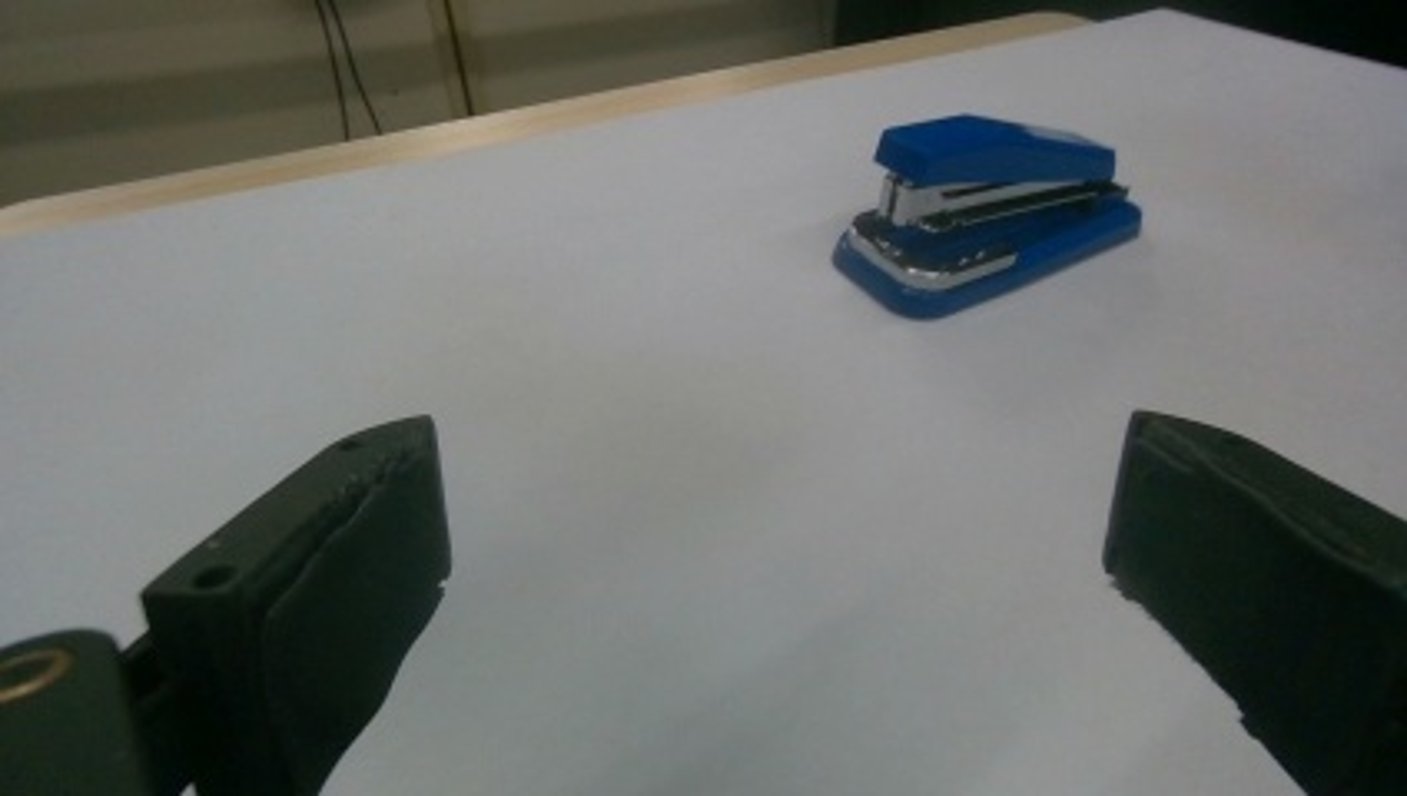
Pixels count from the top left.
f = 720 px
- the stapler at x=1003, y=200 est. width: 6.8 centimeters
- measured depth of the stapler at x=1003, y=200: 27.8 centimeters
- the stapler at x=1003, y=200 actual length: 11.7 centimeters
